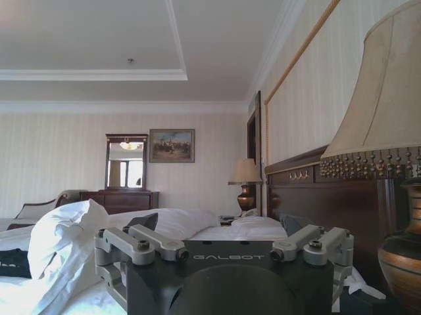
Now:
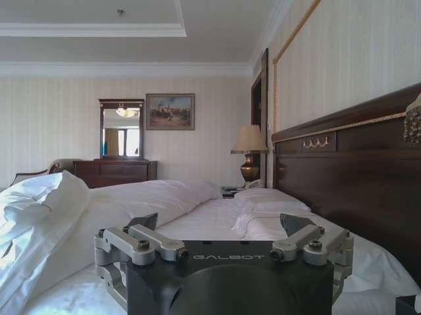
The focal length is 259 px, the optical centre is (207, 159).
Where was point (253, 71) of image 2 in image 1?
[248, 108]
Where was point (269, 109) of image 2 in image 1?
[262, 144]
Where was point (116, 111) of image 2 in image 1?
[120, 145]
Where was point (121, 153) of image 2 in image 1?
[122, 184]
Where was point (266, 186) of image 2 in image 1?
[261, 215]
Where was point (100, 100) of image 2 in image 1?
[107, 135]
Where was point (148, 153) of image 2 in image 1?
[150, 185]
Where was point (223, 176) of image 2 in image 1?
[222, 207]
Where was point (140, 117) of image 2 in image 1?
[144, 150]
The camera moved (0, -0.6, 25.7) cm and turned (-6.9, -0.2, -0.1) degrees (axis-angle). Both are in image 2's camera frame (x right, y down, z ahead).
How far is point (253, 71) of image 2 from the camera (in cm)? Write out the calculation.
In image 1: (248, 108)
Lens distortion: small
Without the rotation = (248, 108) rotated by (6.9, 0.2, 0.1) degrees = (250, 75)
Disparity in y = 75 − 71 = 4 px, too small to triangulate
Depth by eye ≈ 416.8 cm
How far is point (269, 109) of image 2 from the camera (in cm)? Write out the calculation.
In image 1: (262, 144)
Lens distortion: small
Without the rotation = (262, 144) rotated by (6.9, 0.2, 0.1) degrees = (264, 112)
Disparity in x = 264 − 269 = -5 px, too small to triangulate
Depth by eye ≈ 291.7 cm
